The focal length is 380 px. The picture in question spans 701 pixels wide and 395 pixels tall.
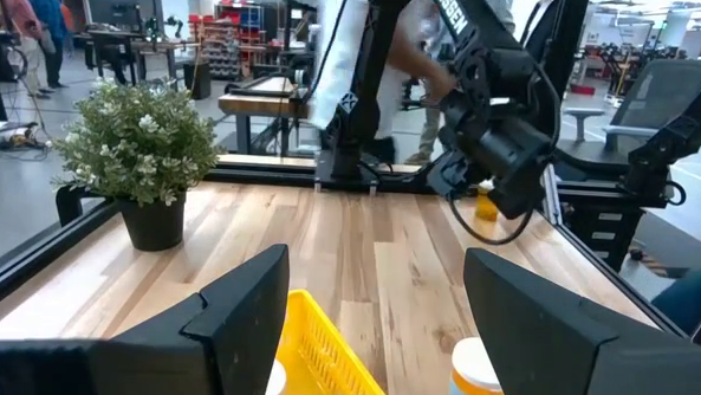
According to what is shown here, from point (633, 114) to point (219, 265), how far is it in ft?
7.151

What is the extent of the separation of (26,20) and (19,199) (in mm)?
1904

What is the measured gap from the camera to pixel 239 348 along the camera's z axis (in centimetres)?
7.0

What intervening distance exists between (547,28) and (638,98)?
163.8cm

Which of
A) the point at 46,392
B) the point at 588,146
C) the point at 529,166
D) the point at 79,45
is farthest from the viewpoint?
the point at 79,45

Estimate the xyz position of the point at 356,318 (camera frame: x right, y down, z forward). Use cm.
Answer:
(0.6, 12.9, 40.6)

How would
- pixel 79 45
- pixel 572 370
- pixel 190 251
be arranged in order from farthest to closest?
pixel 79 45 > pixel 190 251 > pixel 572 370

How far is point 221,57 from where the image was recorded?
4129 mm

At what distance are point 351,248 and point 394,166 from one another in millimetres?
344

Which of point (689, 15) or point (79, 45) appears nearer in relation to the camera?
point (689, 15)

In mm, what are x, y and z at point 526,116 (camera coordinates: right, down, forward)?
(200, -92, 435)

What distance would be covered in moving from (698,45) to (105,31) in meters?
5.672

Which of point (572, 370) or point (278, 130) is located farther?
point (278, 130)

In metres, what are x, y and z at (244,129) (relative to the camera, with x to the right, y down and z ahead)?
(-0.480, -0.306, 1.723)

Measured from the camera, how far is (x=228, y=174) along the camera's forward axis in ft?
2.440

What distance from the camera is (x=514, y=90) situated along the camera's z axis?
43.1 centimetres

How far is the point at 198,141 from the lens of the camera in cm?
45.3

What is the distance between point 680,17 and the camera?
11.278 ft

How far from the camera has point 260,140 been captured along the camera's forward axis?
1975 mm

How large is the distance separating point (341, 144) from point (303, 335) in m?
0.436

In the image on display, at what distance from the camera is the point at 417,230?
0.606 meters

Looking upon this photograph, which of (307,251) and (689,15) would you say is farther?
(689,15)

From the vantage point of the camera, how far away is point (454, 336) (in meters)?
0.389
